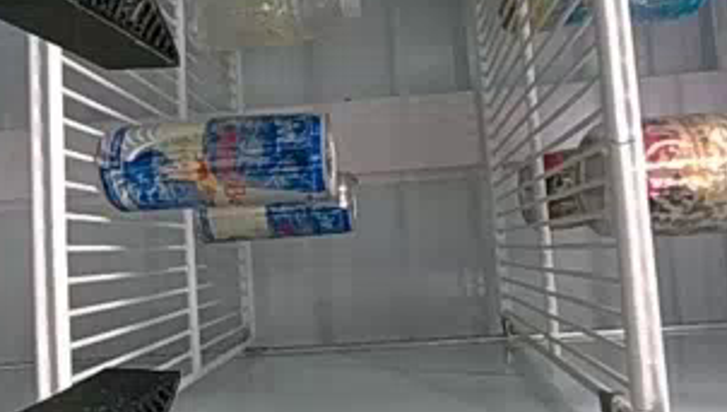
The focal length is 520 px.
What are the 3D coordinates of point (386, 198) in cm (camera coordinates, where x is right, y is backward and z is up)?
(2.6, -60.3, 0.8)

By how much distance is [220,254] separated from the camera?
575 mm

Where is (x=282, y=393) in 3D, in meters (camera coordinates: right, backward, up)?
(-0.061, -0.394, -0.143)

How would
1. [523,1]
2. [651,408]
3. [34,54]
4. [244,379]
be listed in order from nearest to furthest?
[651,408] < [34,54] < [523,1] < [244,379]

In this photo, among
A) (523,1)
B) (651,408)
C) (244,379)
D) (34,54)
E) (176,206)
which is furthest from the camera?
(244,379)

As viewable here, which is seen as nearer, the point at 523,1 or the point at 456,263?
the point at 523,1

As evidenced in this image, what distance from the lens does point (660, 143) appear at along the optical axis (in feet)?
0.878

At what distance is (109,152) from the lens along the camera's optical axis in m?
0.303

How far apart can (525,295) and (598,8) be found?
0.347 metres

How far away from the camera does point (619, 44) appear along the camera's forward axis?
9.53 inches

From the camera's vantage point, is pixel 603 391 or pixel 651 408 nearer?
pixel 651 408

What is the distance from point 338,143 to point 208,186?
0.304 meters

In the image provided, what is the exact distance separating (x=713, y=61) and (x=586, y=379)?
0.462 m

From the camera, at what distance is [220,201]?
311 mm

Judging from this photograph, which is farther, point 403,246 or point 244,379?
point 403,246

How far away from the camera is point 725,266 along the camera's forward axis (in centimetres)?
57.2

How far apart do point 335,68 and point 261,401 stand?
389 millimetres

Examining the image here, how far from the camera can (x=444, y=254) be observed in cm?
59.5

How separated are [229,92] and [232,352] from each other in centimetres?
29.1

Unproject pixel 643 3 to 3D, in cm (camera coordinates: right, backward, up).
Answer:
(23.6, -43.8, 17.0)

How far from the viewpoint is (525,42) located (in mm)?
401

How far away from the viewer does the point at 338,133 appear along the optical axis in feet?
1.951

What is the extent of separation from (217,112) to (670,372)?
487 millimetres
